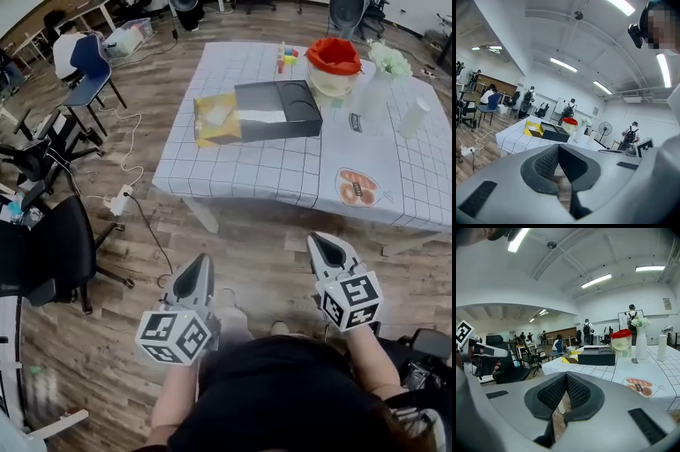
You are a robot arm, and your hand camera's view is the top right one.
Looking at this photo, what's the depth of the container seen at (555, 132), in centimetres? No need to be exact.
Approximately 52 centimetres
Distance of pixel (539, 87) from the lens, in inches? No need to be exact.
Approximately 136 inches
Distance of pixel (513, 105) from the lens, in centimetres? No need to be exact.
Approximately 285 centimetres
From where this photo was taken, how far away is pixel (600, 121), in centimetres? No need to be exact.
Approximately 483 centimetres
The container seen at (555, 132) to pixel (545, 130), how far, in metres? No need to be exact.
Approximately 0.09 metres
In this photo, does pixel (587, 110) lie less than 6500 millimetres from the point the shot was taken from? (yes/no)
Yes
